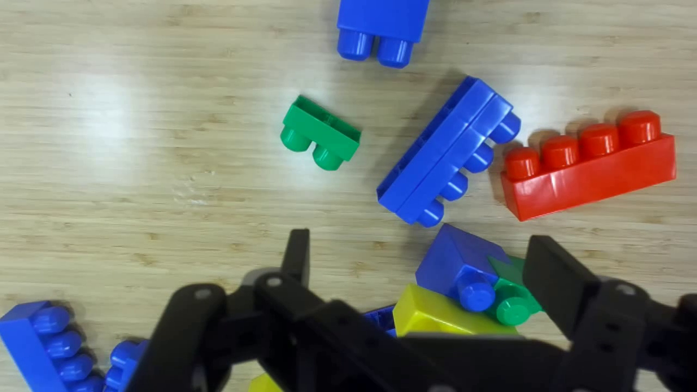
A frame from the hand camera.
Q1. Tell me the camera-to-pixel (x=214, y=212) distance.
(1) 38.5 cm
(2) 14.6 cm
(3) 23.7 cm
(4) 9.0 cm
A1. 1

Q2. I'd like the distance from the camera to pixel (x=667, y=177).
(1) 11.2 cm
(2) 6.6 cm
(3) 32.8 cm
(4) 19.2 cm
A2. 3

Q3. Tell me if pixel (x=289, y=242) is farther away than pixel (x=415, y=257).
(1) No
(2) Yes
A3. 1

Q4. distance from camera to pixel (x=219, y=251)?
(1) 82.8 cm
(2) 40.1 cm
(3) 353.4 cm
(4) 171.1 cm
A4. 2

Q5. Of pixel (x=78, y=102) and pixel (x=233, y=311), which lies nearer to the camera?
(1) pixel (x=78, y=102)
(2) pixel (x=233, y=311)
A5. 2

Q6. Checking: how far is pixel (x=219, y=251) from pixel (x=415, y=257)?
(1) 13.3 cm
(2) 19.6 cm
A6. 2

